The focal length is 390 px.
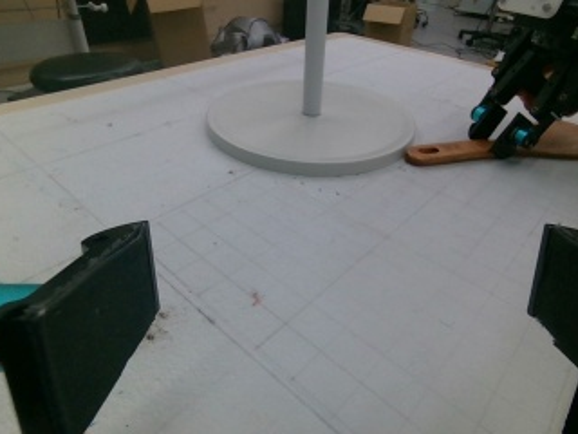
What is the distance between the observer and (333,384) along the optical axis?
0.584 feet

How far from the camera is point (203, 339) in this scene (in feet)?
0.643

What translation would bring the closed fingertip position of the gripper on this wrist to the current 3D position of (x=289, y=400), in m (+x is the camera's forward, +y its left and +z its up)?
(0.058, 0.013, -0.073)

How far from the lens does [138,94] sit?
1.506 ft

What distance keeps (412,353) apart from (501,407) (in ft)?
0.142

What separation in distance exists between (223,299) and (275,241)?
5.7 cm

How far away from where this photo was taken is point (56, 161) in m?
0.330

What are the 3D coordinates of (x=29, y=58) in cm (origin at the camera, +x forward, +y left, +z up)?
(179.0, 116.1, 70.9)

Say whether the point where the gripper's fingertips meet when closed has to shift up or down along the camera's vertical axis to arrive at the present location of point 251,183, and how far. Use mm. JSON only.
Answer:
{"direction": "up", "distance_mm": 34}

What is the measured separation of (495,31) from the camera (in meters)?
3.329

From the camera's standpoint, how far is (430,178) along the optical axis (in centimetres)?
32.8

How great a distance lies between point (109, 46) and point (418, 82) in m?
2.145

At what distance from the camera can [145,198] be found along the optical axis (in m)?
0.291

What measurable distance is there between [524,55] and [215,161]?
0.955ft

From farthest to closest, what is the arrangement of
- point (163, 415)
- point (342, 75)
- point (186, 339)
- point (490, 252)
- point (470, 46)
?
point (470, 46) > point (342, 75) > point (490, 252) > point (186, 339) > point (163, 415)

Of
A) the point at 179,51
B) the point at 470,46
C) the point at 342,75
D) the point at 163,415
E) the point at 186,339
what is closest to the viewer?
the point at 163,415

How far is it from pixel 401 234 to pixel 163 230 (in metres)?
0.160

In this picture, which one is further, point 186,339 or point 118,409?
point 186,339

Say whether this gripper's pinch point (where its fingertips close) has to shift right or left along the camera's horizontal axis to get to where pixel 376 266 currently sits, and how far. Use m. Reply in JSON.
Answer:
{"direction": "right", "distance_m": 0.040}

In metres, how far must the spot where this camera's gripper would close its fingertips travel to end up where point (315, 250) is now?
0.138

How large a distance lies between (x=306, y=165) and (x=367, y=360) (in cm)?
17.4

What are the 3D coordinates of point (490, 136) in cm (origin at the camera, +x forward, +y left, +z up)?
(39.2, -20.6, 8.2)

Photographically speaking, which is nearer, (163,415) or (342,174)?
(163,415)

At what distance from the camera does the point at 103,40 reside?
2.142 meters

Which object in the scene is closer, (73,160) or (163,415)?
(163,415)

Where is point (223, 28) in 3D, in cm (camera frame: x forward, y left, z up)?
(253.0, 42.2, 121.4)

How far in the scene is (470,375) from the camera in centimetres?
18.2
